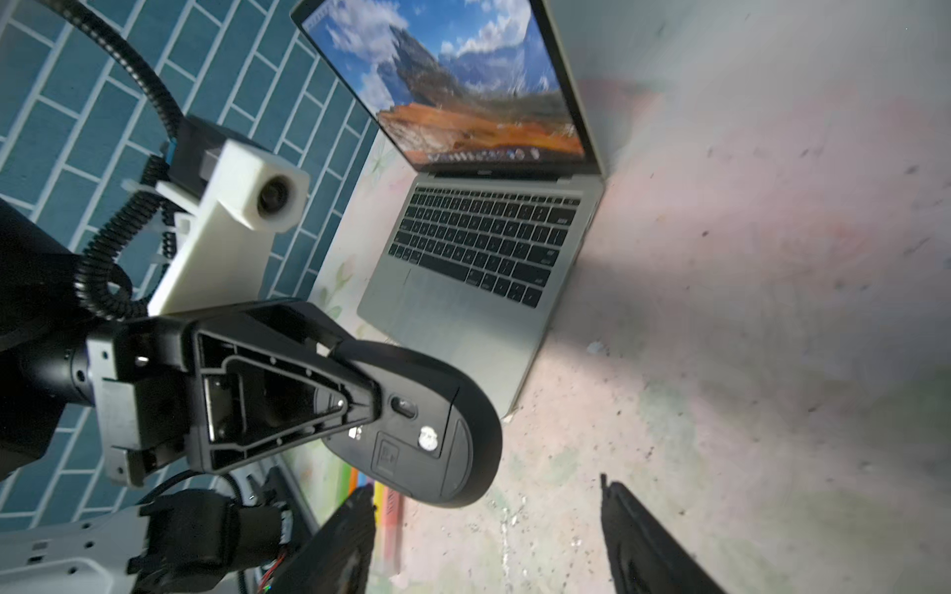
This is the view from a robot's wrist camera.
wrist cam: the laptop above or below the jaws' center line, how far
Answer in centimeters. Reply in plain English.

12.5 cm up in the wrist view.

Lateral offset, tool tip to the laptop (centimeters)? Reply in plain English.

It comes to 2.2 cm to the left.

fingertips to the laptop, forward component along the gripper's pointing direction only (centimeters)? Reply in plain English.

Around 26.6 cm to go.

